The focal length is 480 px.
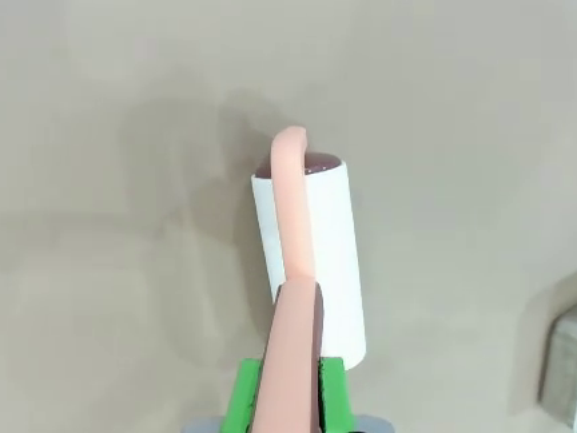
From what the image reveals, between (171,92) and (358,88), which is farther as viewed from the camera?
(358,88)

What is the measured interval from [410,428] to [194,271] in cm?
21.6

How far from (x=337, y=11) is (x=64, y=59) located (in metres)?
0.143

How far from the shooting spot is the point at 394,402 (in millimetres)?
318

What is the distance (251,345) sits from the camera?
25.3cm

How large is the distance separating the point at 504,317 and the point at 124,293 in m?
0.302

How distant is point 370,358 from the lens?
0.979ft

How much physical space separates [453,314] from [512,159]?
0.414 ft

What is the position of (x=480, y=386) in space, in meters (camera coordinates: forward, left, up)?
(0.370, -0.163, -0.141)

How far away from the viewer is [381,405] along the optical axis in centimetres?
31.1

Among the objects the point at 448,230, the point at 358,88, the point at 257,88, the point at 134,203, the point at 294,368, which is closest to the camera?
the point at 294,368

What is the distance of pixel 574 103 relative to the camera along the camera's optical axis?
38.5cm

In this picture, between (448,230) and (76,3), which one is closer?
(76,3)

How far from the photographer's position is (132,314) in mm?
218

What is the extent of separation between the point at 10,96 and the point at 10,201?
4.4 cm

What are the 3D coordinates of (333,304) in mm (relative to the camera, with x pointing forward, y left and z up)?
(213, -20, -39)

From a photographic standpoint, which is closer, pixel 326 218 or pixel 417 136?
pixel 326 218

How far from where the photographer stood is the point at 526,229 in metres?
0.367

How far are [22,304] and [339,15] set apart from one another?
8.52 inches

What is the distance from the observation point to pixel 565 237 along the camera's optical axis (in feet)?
1.324

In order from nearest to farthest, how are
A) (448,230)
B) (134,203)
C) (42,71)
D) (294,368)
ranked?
1. (294,368)
2. (42,71)
3. (134,203)
4. (448,230)

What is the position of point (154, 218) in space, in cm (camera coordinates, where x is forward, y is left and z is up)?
(21.8, 6.2, 0.0)

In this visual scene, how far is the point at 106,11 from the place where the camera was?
0.629ft
